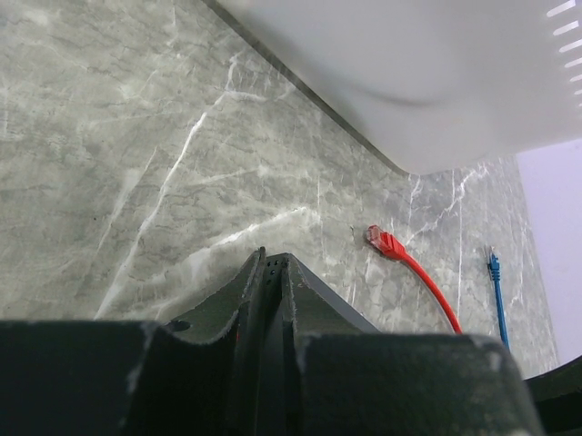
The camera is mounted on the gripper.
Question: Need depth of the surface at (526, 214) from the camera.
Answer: Maybe 69.2cm.

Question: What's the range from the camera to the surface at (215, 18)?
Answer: Roughly 19.4cm.

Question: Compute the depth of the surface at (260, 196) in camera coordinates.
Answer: Approximately 18.8cm.

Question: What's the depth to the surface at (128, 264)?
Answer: About 13.2cm.

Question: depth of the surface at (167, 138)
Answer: It's about 15.6cm away.

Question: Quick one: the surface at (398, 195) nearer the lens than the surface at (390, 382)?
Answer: no

